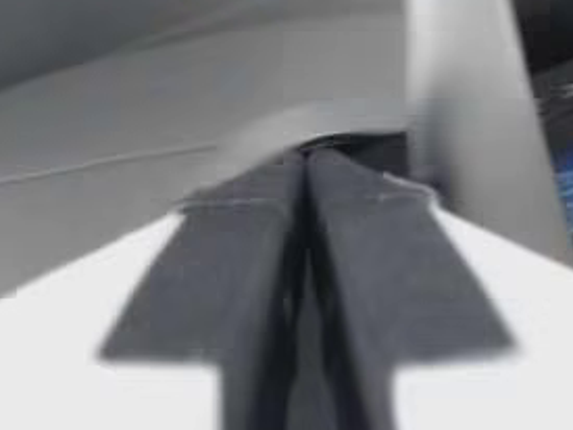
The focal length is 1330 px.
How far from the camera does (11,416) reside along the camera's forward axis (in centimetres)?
6.5

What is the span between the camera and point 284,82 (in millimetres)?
282

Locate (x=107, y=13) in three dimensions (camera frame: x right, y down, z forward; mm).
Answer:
(-44, -50, 329)

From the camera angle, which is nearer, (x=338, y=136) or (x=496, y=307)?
(x=496, y=307)

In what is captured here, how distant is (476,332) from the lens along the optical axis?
0.243ft

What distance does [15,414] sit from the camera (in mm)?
66

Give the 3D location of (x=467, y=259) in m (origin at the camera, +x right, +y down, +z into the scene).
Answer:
(0.012, 0.003, 0.087)

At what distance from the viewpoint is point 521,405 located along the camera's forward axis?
0.065 meters

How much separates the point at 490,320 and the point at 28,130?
215 millimetres

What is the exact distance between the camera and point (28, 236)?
24.3 centimetres

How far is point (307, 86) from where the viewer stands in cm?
27.9

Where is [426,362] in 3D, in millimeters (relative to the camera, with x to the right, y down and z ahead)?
(7, 8, 70)

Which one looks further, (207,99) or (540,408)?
(207,99)

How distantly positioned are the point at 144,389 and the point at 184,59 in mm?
235

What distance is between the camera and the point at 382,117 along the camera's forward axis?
26.1 cm

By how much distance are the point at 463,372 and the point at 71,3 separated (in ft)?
0.875

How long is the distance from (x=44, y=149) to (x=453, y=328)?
0.672 feet

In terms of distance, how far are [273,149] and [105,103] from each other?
4.9cm

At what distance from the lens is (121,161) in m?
0.258
